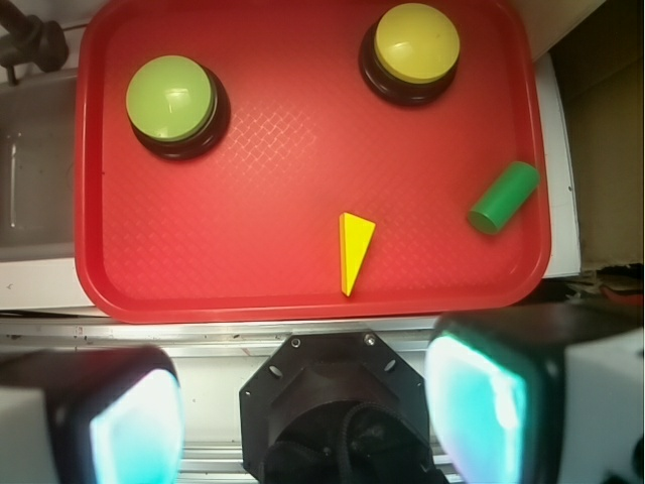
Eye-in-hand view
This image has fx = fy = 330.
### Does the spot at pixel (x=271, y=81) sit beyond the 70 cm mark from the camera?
no

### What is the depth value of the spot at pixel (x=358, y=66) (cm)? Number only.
29.1

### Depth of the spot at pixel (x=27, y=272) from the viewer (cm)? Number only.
28.2

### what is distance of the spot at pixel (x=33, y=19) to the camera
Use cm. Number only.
25.3

